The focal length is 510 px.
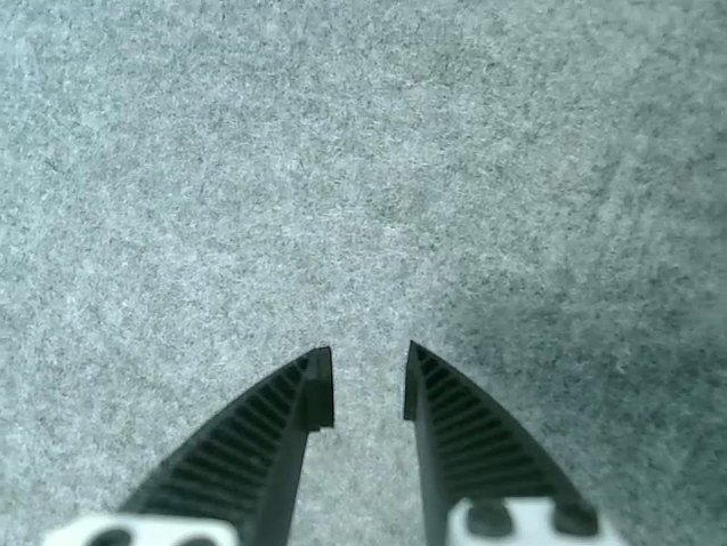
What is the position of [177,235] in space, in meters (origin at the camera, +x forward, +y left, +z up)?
(0.208, 0.075, 0.015)

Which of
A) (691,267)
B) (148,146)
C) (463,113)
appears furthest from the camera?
(148,146)

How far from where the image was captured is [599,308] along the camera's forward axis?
0.165 metres

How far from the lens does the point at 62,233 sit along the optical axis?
223mm

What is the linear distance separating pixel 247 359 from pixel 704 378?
0.500 ft

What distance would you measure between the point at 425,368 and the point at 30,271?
0.193m

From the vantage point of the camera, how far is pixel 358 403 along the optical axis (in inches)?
7.17

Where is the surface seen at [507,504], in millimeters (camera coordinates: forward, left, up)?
(76, -21, -34)

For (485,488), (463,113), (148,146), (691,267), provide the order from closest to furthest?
(485,488) → (691,267) → (463,113) → (148,146)

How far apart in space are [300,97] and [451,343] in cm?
11.0

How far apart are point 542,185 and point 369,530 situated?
13.1 cm

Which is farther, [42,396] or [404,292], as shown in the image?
[42,396]

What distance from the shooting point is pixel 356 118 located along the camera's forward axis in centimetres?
19.3

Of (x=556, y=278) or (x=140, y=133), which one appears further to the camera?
(x=140, y=133)

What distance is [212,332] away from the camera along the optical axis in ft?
0.656

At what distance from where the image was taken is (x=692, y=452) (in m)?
0.155

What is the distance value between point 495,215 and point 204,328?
0.118 metres

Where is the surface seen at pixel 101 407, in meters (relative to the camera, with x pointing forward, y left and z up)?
(0.210, 0.107, -0.055)

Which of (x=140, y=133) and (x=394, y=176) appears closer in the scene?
(x=394, y=176)

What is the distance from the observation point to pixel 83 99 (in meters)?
0.227

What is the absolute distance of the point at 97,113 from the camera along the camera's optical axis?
224mm

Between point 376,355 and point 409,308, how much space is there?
0.80 inches

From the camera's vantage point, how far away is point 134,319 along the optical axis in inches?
8.25
